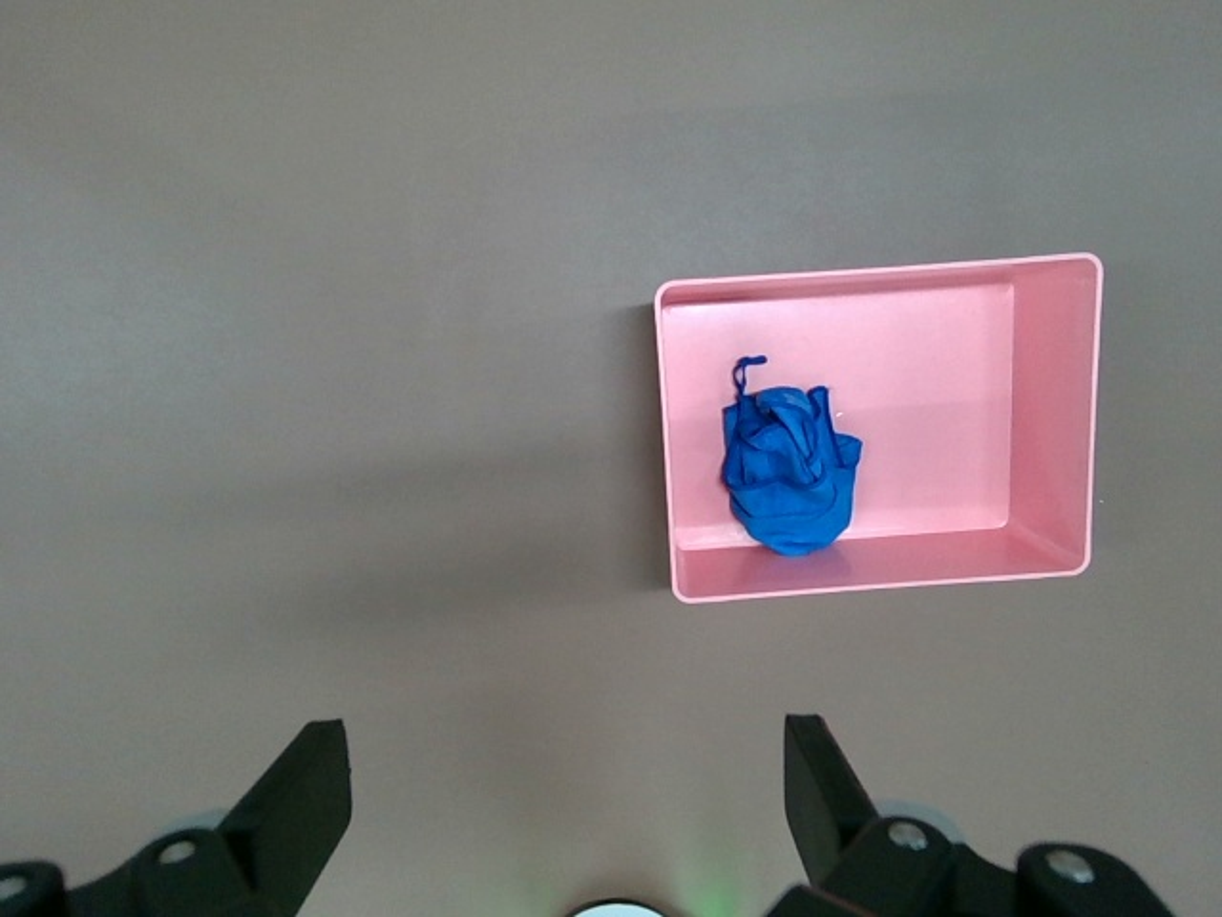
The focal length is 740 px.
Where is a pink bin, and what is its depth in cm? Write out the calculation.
Pixel: (879, 574)
Endpoints: (664, 443), (1094, 414)
Apparent span = √((1094 - 664)² + (443 - 414)²) = 431 px
Real span ≈ 33.1 cm
Distance from the camera = focal length × real span / apparent span = 740 × 33.1 / 431 = 56.8 cm
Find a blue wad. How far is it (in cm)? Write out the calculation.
Pixel: (787, 478)
Endpoints: (775, 552), (798, 390)
Apparent span = √((798 - 775)² + (552 - 390)²) = 164 px
Real span ≈ 13.8 cm
Distance from the camera = focal length × real span / apparent span = 740 × 13.8 / 164 = 62.3 cm
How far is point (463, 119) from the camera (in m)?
0.591
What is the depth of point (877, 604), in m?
0.667
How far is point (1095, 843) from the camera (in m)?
0.711
